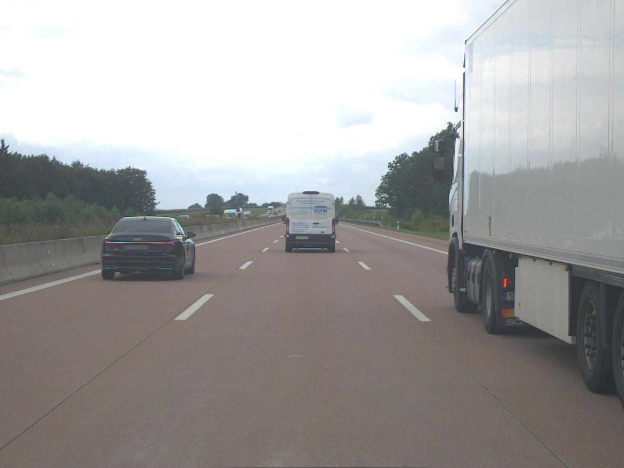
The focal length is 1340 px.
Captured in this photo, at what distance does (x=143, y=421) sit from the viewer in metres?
9.86

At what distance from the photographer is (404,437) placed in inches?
362

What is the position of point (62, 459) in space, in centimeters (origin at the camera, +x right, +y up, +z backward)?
(-155, -139, -832)

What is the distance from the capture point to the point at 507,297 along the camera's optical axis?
54.0 feet

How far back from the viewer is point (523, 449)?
8.81 m

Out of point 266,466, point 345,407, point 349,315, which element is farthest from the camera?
point 349,315

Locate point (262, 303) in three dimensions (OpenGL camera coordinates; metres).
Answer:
(-0.83, -1.17, -22.55)

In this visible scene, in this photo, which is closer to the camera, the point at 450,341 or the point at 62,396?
the point at 62,396

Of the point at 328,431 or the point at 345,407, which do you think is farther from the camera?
the point at 345,407

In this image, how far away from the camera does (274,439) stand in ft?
29.8

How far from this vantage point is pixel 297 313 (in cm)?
2043

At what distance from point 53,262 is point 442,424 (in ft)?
78.6

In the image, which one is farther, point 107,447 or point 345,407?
point 345,407

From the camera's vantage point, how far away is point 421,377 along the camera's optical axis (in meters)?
12.5

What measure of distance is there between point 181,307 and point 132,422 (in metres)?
11.6

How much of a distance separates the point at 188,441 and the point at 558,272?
17.7ft

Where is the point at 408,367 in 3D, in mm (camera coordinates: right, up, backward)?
(969, -1328, -13363)

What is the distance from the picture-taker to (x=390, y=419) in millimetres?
10006

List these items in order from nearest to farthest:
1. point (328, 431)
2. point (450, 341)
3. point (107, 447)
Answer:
point (107, 447), point (328, 431), point (450, 341)

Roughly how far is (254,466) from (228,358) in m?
6.11

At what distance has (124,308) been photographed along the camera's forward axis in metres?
21.2

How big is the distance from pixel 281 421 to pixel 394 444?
119 cm

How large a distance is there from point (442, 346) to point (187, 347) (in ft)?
9.72
